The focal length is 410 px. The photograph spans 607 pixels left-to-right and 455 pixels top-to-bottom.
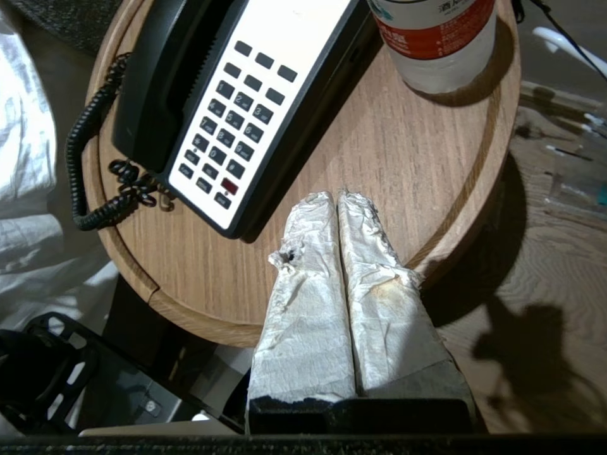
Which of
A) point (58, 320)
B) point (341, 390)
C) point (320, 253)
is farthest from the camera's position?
point (58, 320)

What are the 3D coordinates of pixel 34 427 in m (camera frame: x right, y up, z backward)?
(-0.356, -0.264, -0.526)

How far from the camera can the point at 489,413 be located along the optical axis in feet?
2.63

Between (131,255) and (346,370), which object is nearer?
(346,370)

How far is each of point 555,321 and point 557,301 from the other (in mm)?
39

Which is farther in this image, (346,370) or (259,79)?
(259,79)

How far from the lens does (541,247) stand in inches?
30.19

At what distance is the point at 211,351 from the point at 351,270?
2.341 feet

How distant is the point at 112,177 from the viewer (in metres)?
0.41

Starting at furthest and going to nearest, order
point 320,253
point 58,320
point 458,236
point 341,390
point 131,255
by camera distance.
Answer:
1. point 58,320
2. point 131,255
3. point 458,236
4. point 320,253
5. point 341,390

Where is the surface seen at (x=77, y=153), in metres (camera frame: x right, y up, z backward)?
(-0.239, 0.078, -0.424)

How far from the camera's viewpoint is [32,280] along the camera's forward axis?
60.2cm

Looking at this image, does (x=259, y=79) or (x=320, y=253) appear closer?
(x=320, y=253)

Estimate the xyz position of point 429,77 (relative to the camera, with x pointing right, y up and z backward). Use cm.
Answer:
(7.9, 9.4, -25.4)

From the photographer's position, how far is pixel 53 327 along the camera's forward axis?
58.3 cm

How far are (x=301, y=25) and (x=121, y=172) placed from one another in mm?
193

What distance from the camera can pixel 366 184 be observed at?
0.30 m

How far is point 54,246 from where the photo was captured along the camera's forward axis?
1.944ft

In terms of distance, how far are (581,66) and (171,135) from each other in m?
0.57

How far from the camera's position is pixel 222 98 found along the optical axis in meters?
0.31

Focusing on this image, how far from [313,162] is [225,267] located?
118 millimetres

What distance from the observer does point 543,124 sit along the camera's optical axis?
771mm

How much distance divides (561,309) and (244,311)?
2.208 feet
